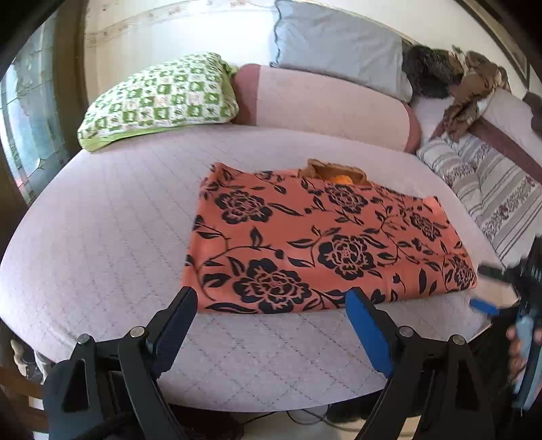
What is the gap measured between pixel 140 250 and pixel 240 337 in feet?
0.54

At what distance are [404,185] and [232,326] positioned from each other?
50.4cm

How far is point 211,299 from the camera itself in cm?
17.7

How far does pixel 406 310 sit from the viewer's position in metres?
0.21

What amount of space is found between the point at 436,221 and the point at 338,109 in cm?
49.5

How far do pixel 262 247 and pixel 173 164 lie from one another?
288 mm

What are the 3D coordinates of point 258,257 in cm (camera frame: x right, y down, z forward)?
(-1.2, 2.7, 21.8)

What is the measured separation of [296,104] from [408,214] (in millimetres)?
499

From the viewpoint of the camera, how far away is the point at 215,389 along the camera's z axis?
0.14 meters

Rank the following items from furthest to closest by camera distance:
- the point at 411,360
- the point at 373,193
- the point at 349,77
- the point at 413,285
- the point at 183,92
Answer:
the point at 349,77
the point at 183,92
the point at 373,193
the point at 413,285
the point at 411,360

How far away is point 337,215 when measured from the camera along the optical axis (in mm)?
289

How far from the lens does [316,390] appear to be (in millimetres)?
149

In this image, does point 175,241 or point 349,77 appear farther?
point 349,77

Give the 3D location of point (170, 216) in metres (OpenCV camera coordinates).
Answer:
(-0.144, -0.023, 0.275)

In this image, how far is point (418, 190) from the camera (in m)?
0.44

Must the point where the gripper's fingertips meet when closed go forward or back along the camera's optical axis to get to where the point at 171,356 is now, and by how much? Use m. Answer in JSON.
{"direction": "back", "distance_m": 0.061}

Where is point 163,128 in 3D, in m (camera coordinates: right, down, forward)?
(-0.295, -0.289, 0.468)

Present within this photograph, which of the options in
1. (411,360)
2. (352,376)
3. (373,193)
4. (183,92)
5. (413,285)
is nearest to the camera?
(411,360)

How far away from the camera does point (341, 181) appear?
15.12 inches

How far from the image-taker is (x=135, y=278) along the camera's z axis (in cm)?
19.8

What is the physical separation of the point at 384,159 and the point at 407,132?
27.3 cm

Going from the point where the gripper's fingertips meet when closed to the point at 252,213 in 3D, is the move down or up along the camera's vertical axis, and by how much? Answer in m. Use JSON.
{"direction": "up", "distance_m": 0.060}

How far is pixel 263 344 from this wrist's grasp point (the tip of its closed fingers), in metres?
0.09

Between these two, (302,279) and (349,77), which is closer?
(302,279)

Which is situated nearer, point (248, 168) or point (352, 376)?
point (352, 376)

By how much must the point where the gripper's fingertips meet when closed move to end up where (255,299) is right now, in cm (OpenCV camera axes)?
(-1.3, 2.7, 5.4)

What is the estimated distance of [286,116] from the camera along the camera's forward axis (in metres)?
0.60
